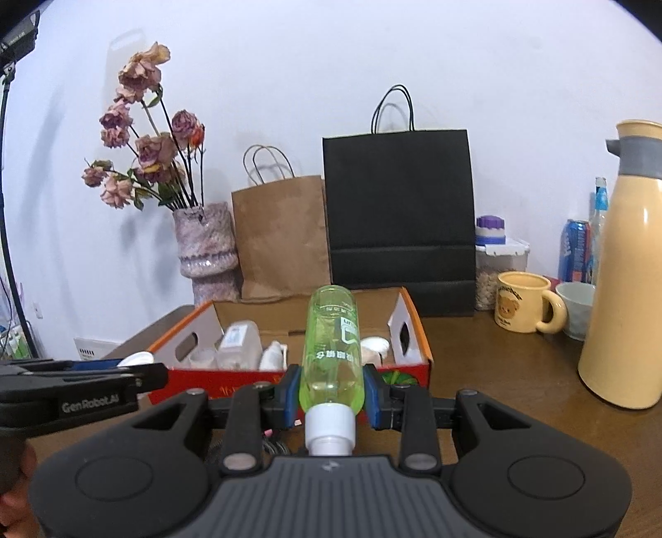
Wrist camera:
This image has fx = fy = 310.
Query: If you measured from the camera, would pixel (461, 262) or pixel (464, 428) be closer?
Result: pixel (464, 428)
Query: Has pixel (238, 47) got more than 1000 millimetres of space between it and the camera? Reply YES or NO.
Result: NO
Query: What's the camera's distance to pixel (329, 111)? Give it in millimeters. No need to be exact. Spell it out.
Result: five hundred forty-eight millimetres
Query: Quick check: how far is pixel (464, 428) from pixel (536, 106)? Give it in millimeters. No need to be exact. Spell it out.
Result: seven hundred one millimetres
